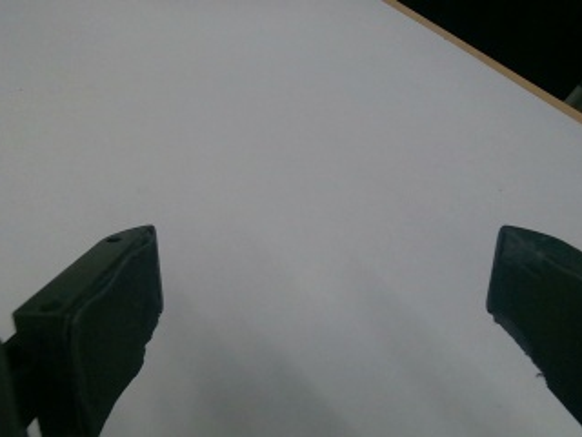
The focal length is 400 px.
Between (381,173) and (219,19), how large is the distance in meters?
0.176

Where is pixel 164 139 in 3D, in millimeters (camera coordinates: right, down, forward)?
(-60, -37, 187)

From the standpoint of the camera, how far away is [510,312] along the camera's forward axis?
0.286 ft

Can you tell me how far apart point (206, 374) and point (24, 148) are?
11.9cm

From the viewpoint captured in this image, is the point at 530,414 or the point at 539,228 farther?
the point at 539,228

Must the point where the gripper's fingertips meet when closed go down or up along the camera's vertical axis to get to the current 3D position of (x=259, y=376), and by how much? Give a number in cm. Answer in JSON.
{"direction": "down", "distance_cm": 4.3}

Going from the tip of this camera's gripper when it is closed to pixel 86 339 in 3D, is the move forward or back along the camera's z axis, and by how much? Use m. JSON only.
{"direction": "back", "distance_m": 0.052}

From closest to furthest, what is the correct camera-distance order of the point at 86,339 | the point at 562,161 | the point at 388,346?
the point at 86,339
the point at 388,346
the point at 562,161

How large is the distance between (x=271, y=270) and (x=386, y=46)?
0.270 m

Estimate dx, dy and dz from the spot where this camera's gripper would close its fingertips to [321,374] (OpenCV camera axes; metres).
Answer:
(0.001, 0.045, 0.018)

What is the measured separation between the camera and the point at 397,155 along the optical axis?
0.231 metres

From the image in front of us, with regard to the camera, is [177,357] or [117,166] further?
[117,166]

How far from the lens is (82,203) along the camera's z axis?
0.151 meters

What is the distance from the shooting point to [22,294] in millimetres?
122

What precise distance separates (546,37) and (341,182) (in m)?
1.588

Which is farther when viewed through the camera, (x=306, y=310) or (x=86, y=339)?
(x=306, y=310)

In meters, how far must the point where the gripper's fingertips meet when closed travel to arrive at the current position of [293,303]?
0.043

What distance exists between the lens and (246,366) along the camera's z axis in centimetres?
12.6

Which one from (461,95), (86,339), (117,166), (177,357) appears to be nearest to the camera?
(86,339)

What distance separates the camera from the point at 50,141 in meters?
0.167

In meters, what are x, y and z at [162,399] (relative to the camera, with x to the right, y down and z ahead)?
(-0.037, 0.052, 0.113)

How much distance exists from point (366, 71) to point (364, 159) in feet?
0.360

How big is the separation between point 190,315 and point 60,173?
81mm

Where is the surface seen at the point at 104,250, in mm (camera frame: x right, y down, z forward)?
(-37, 6, 78)

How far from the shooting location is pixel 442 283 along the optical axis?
0.173m

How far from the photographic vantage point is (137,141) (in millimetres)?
181

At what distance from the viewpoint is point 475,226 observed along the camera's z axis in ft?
0.673
